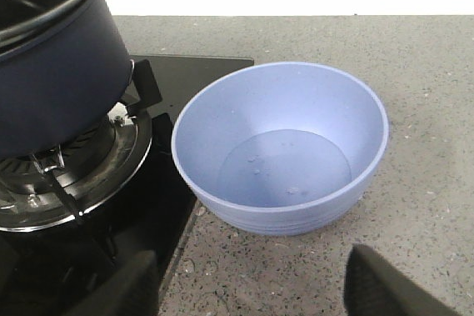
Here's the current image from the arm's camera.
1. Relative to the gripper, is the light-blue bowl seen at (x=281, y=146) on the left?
No.
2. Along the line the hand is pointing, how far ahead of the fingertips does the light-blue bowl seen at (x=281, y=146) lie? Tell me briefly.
Something like 23.1 cm.
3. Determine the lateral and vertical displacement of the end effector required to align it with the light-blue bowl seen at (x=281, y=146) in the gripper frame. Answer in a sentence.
It's 2.5 cm right and 3.4 cm down in the gripper's frame.
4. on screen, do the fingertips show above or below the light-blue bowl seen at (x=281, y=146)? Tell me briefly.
In the photo, the fingertips are below the light-blue bowl seen at (x=281, y=146).
